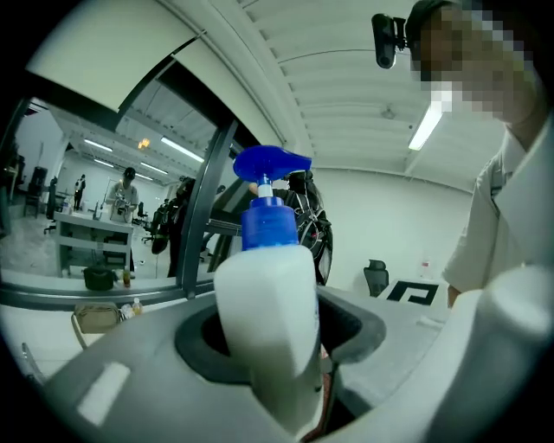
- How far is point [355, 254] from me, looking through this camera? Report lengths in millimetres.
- 2156 millimetres
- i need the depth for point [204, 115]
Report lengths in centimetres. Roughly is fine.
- 102 centimetres
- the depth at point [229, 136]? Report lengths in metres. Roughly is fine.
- 1.10 metres
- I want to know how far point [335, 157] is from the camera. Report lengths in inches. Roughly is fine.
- 98 inches
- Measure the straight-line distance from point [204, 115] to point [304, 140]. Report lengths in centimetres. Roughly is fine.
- 161 centimetres
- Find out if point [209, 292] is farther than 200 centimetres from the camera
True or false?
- false
